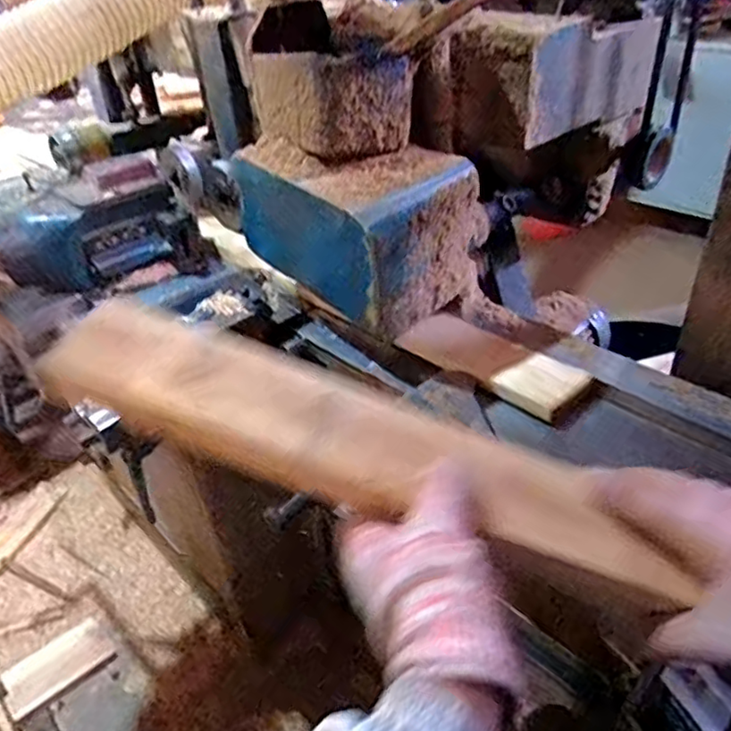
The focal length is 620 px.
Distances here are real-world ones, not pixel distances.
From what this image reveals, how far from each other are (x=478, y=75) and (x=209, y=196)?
569mm

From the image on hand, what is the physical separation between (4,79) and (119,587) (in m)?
1.770

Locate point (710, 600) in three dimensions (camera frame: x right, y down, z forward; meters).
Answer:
(0.208, 0.142, 0.373)

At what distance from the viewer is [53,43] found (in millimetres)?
2132

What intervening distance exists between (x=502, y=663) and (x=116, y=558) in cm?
154.9

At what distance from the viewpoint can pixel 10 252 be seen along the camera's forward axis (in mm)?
937

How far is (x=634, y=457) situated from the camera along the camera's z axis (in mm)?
659

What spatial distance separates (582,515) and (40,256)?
890mm

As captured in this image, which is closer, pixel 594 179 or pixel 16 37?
pixel 594 179

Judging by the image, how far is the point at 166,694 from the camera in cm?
133.2

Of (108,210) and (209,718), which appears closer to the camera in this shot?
(108,210)

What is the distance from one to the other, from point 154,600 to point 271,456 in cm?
130.5

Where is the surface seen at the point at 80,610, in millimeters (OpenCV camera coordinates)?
(-689, 593, 1497)

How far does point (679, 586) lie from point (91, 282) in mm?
933

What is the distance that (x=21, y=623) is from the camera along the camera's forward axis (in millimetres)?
1458

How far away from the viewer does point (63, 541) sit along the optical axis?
1.674m

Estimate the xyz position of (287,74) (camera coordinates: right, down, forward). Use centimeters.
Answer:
(-9.6, -35.6, 75.8)

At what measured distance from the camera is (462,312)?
836 millimetres

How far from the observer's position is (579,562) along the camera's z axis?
0.383m

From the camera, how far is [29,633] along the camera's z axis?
1.440m

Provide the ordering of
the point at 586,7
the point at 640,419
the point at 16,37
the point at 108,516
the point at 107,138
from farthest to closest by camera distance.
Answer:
the point at 16,37 > the point at 108,516 > the point at 107,138 > the point at 586,7 > the point at 640,419

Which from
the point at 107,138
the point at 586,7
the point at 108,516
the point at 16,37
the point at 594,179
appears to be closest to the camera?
the point at 586,7

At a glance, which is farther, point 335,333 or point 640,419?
point 335,333
